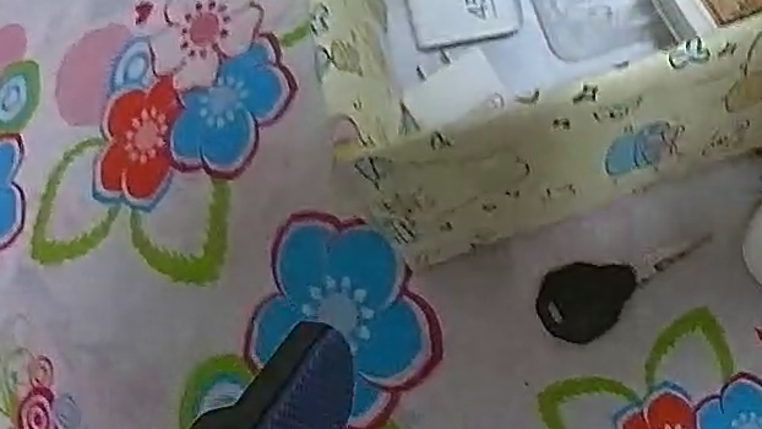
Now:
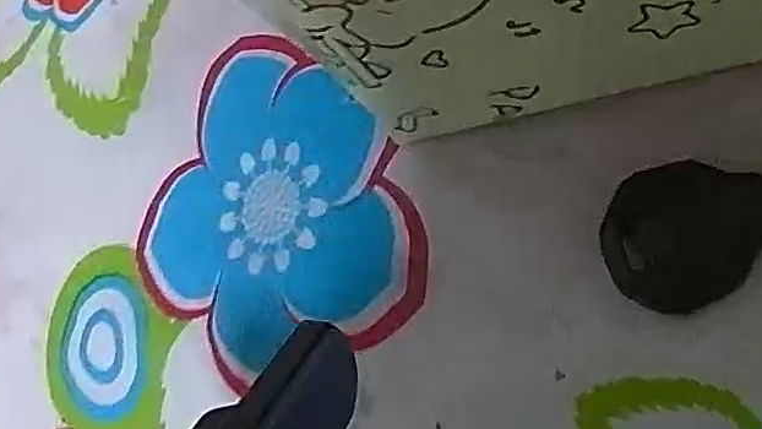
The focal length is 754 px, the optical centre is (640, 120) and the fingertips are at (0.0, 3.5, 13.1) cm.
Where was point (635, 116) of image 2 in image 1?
[546, 239]
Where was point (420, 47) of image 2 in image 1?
[439, 222]
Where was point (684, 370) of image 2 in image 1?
[593, 372]
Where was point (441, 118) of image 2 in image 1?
[441, 253]
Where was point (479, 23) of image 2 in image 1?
[468, 208]
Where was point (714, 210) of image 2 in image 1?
[596, 287]
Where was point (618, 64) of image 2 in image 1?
[536, 216]
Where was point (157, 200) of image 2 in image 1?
[251, 322]
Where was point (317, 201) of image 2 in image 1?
[368, 309]
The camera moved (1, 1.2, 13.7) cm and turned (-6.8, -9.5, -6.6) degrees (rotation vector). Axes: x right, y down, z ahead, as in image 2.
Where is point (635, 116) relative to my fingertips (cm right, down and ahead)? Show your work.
In image 1: (546, 239)
Lens distortion: too large to triangulate
Estimated depth ≈ 16.9 cm
Right of the camera = (x − centre x) × depth ÷ focal length = (635 − 640) × 16.9 ÷ 754 = -0.1 cm
Down from the camera = (y − centre y) × depth ÷ focal length = (116 − 120) × 16.9 ÷ 754 = -0.1 cm
From the fingertips = (right, down, depth) − fingertips = (-0.1, -0.1, 16.9) − (0.0, 3.5, 13.1) = (-0.1, -3.6, 3.8) cm
Between the fingers? no
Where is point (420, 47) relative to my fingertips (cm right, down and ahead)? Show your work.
In image 1: (439, 222)
Lens distortion: small
Corrected for the turn = (439, 222) rotated by (6.8, 9.5, 6.6) degrees = (564, 114)
Parallax in x = 564 − 420 = 144 px
Pixels from centre = 564 − 640 = -76 px
Depth = (focal length × move right − pixels from centre × move ahead) ÷ parallax = (754 × 1 − (-76) × 13.7) ÷ 144 = (754 − (-1041.2)) ÷ 144 = 1795.2 ÷ 144 = 12.5 cm
Right of the camera = (x − centre x) × depth ÷ focal length = (420 − 640) × 12.5 ÷ 754 = -3.6 cm
Down from the camera = (y − centre y) × depth ÷ focal length = (47 − 120) × 12.5 ÷ 754 = -1.2 cm
From the fingertips = (right, down, depth) − fingertips = (-3.6, -1.2, 12.5) − (0.0, 3.5, 13.1) = (-3.6, -4.7, -0.6) cm
Between the fingers? no
